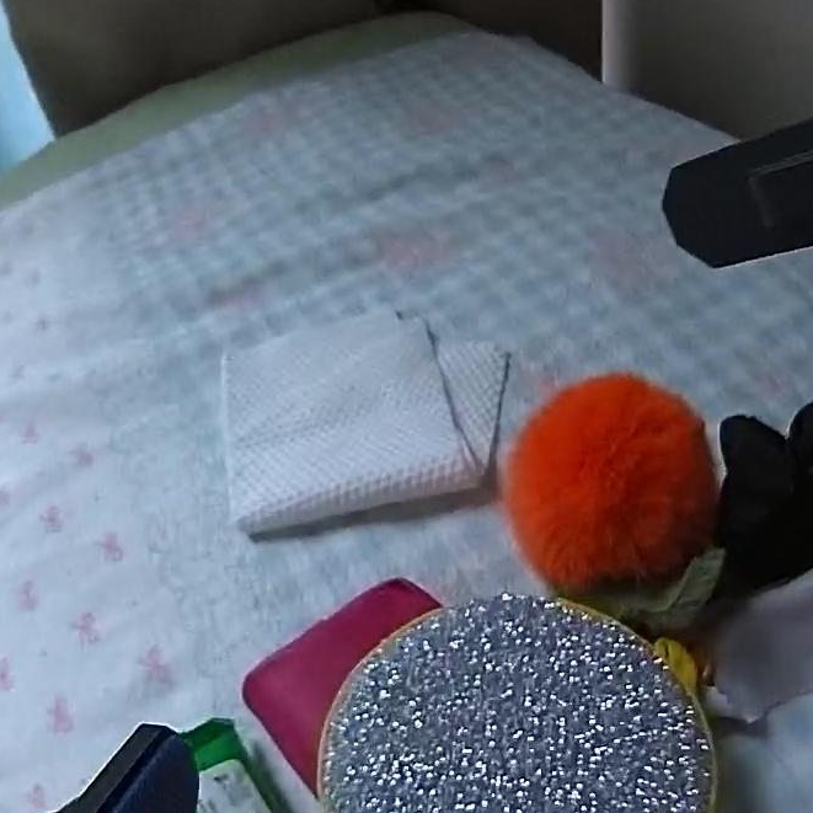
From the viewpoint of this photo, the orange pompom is 22.1 cm away.
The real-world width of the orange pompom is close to 6.6 cm.
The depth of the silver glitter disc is 18.6 cm.
